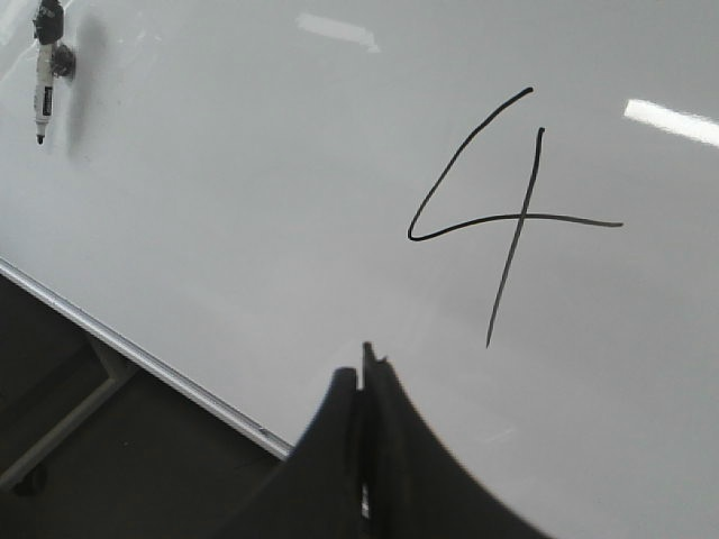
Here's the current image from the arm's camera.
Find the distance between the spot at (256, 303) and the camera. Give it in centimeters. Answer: 47.2
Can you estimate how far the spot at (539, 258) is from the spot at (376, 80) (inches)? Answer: 6.5
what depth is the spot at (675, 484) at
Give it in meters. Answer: 0.340
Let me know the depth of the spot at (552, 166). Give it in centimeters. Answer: 34.4
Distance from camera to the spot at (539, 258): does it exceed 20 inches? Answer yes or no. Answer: no
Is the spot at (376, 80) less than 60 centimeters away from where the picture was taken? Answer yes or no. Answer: yes
